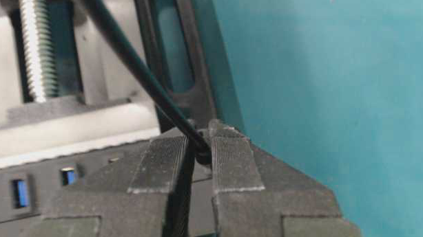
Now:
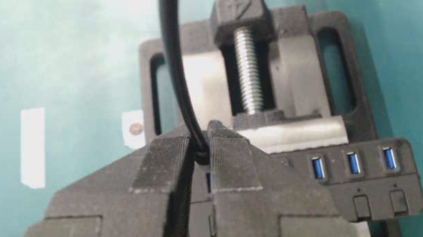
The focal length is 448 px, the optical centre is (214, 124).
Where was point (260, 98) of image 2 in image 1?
[52, 80]
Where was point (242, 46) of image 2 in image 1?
[29, 9]
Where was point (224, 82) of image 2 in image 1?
[12, 59]
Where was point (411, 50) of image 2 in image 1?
[264, 10]
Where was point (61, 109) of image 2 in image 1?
out of view
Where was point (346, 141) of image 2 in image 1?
[159, 135]
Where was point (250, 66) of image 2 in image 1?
[39, 37]
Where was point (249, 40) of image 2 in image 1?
[38, 0]
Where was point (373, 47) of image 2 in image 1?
[219, 8]
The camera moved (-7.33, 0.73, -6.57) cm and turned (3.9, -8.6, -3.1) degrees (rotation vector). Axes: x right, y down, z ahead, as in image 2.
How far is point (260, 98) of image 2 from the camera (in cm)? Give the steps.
Match in image 1: (52, 80)
Lens distortion: small
Corrected for the turn = (52, 80) rotated by (-3.9, 8.6, 3.1) degrees = (127, 105)
Shift in x = 127 − 260 = -133 px
Pixels from centre = 127 − 214 = -87 px
Depth = (focal length × move right − pixels from centre × move ahead) / shift = (448 × (-7.33) − (-87) × (-6.57)) / (-133) = (-3283.84 − 571.59) / (-133) = -3855.43 / (-133) = 29.0 cm
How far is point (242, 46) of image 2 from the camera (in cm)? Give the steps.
Match in image 1: (29, 9)
Lens distortion: small
Corrected for the turn = (29, 9) rotated by (-3.9, 8.6, 3.1) degrees = (111, 38)
Shift in x = 111 − 242 = -131 px
Pixels from centre = 111 − 214 = -103 px
Depth = (focal length × move right − pixels from centre × move ahead) / shift = (448 × (-7.33) − (-103) × (-6.57)) / (-131) = (-3283.84 − 676.71) / (-131) = -3960.55 / (-131) = 30.2 cm
